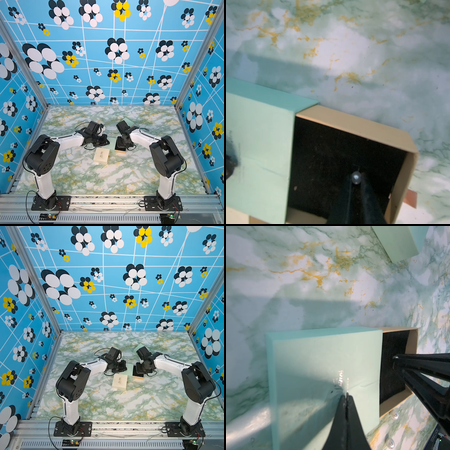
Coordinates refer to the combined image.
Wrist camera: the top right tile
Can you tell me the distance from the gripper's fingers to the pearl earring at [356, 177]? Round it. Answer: 1 centimeter
